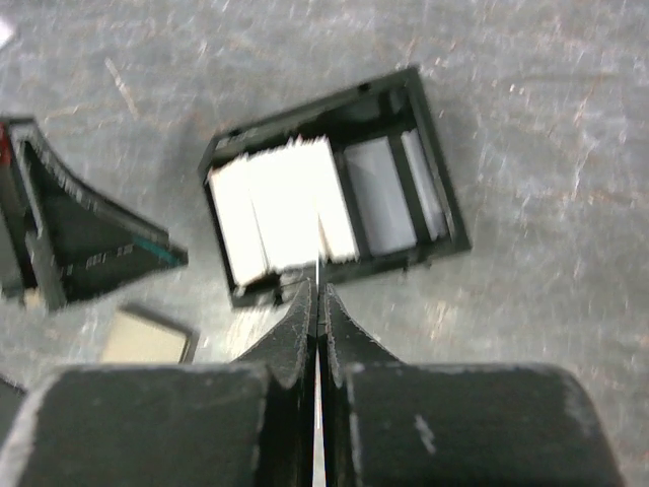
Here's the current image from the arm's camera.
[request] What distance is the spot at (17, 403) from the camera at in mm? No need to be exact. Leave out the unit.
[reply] 392
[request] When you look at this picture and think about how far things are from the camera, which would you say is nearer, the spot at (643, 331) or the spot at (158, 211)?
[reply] spot at (643, 331)
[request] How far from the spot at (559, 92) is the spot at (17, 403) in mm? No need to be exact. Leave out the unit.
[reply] 562
